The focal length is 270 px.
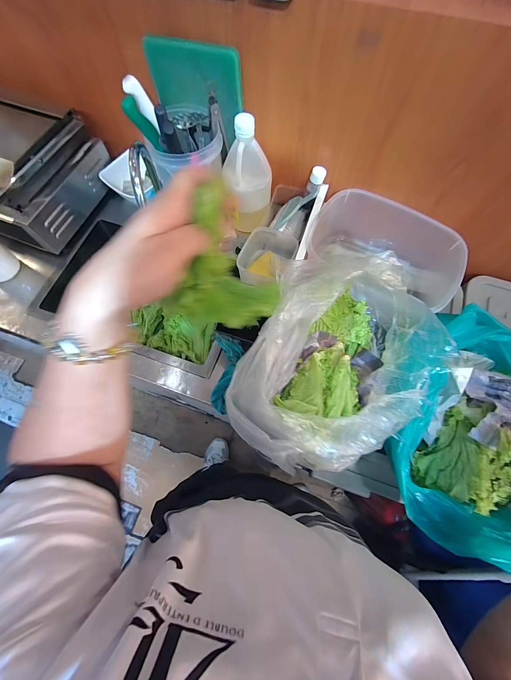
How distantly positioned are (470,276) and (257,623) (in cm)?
92.5

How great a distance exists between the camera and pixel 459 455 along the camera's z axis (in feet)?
1.614

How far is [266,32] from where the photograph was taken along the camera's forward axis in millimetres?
483

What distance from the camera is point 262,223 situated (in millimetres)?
718

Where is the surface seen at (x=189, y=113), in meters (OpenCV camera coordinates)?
(-0.139, -0.474, 0.573)

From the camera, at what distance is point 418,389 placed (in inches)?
16.55

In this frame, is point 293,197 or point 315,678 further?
point 293,197

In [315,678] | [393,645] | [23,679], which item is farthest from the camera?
[393,645]

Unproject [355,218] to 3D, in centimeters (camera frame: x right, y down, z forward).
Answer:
(27.4, -33.2, 74.9)

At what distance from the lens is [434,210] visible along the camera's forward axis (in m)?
0.679

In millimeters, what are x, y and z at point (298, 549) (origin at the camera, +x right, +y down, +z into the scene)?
(36, 178, 233)

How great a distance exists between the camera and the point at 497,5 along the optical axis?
1.354ft

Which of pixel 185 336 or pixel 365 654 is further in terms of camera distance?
pixel 185 336

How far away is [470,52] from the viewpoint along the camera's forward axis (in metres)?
0.426

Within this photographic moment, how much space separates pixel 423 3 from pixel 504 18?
0.382 ft

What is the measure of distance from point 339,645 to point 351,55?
0.756 meters

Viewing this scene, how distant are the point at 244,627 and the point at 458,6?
31.24 inches

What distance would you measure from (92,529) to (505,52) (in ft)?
2.581

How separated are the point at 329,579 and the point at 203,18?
2.713 feet

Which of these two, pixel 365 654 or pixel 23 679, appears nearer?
pixel 23 679

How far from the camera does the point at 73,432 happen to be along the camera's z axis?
234 millimetres

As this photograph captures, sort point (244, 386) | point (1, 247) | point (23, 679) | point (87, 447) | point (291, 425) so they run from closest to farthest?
point (23, 679)
point (87, 447)
point (291, 425)
point (244, 386)
point (1, 247)

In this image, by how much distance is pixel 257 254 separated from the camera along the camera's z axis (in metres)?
0.724
